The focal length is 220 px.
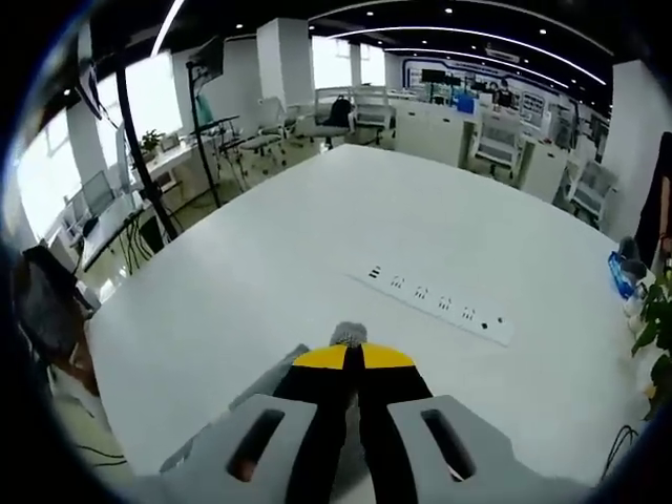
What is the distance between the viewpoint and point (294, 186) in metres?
0.627

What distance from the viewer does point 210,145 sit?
157.7 centimetres

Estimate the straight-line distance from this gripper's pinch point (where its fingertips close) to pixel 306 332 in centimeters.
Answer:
19.2

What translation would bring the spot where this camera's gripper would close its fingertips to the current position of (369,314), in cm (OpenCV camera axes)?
(2.0, 4.5, 18.5)

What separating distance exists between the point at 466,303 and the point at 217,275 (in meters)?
0.447

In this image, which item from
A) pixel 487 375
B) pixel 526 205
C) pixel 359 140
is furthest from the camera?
pixel 359 140

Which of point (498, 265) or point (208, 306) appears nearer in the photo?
point (208, 306)

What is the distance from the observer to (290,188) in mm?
619

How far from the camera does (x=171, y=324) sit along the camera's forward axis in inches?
11.25

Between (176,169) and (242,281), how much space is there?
104.59 inches

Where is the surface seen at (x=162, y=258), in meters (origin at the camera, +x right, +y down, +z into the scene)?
(-0.466, 0.034, 0.415)

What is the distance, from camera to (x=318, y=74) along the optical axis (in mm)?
4027

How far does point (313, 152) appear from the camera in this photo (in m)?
3.000

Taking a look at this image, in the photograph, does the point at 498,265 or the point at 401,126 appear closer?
the point at 498,265

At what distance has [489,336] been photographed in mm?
262

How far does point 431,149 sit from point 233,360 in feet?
8.326

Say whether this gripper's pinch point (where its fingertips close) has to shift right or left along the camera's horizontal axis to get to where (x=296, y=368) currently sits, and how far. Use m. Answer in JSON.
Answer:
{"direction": "left", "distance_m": 0.033}

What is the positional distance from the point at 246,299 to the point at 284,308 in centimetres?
7.2

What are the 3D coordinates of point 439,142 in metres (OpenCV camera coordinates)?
(0.990, -1.113, 2.077)

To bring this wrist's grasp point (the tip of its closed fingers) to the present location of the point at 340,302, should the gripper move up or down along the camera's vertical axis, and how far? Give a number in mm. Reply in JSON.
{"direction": "down", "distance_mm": 32}

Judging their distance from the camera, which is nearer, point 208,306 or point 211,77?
point 208,306

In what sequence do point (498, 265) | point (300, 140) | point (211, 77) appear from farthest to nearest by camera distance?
point (300, 140), point (211, 77), point (498, 265)

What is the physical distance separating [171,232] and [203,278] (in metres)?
0.456

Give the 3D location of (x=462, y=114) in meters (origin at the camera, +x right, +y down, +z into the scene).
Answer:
(1.364, -1.549, 2.057)

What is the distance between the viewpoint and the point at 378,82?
212.23 inches

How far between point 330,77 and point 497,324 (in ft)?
19.233

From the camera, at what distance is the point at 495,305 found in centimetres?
30.0
